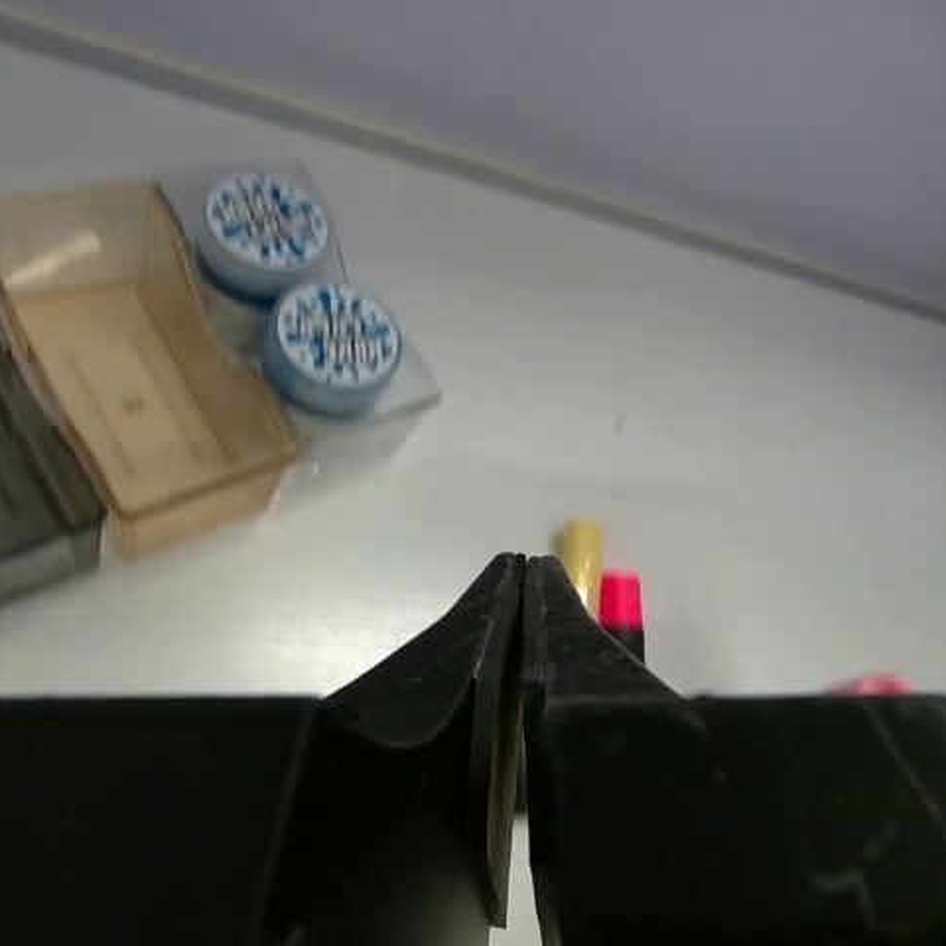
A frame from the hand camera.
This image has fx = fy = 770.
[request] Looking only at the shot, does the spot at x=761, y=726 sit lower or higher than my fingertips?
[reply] Lower
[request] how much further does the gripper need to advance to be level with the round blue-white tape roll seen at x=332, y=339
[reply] 209 millimeters
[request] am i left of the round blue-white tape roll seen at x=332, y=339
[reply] No
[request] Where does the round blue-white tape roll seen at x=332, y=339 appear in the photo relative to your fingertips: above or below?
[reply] Above
